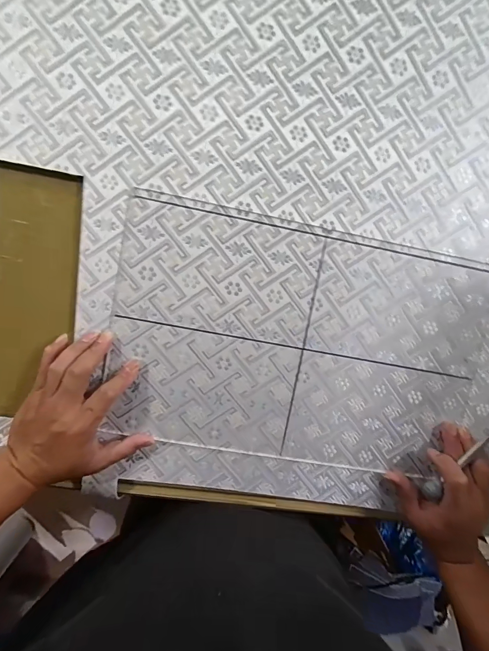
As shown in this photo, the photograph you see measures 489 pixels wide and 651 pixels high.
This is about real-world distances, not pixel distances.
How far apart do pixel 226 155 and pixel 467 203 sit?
0.874 ft

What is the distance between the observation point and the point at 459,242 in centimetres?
37.5

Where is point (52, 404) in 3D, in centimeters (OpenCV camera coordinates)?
(-18.8, 8.1, 33.9)

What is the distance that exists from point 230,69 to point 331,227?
0.18m

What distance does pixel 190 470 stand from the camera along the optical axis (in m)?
0.40

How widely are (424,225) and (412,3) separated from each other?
20.9 cm

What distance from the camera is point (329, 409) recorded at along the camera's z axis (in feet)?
1.27

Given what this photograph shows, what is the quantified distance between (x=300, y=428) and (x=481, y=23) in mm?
460

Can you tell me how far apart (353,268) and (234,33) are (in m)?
0.26

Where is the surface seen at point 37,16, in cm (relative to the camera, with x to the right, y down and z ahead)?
(-19.1, -28.6, 34.5)

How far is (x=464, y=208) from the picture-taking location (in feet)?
1.21

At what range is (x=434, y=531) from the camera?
367mm

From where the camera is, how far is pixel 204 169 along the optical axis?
0.36 m

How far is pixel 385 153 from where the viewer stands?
1.189 feet

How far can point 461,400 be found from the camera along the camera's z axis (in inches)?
15.50

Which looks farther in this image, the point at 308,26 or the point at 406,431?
the point at 406,431

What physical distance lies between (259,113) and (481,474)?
0.47 metres

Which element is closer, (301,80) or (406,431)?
(301,80)

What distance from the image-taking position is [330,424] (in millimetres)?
390

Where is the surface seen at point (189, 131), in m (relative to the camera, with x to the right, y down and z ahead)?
(-0.054, -0.193, 0.357)
